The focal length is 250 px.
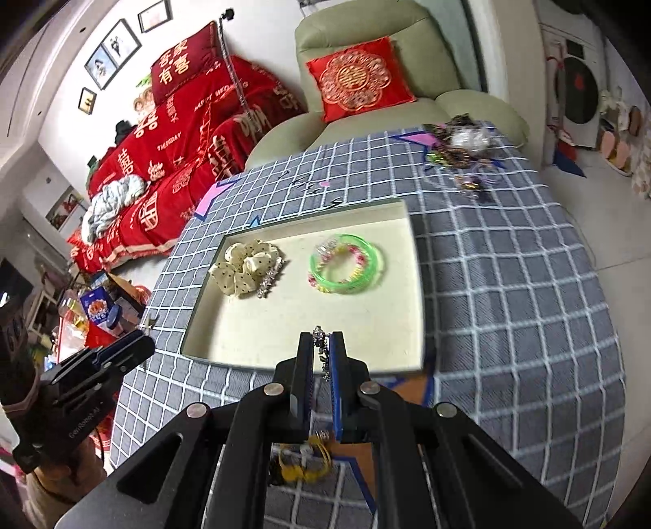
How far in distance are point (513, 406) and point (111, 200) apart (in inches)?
100.39

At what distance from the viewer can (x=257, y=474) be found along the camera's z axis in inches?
1.63

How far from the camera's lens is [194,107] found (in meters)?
1.26

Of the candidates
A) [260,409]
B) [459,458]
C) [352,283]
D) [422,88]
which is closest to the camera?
[459,458]

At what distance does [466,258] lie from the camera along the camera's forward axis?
25.3 cm

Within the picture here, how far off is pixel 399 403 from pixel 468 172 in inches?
15.58

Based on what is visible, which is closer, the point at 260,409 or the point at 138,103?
the point at 260,409

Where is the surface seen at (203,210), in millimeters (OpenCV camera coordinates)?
(-300, -175, 586)

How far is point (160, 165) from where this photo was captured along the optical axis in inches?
61.98

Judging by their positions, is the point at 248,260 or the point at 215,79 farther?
the point at 215,79

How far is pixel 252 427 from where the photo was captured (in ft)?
0.18

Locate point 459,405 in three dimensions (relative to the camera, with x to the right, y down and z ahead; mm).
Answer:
(125, 114, 176)

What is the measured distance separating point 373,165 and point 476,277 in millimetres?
286

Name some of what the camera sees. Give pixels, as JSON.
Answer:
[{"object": "yellow bracelet", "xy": [304, 464]}]

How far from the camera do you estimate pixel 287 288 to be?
0.32 metres

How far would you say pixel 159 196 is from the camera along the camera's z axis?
125.8 cm

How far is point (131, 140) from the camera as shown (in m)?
1.45

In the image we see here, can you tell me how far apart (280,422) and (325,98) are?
3.865 ft
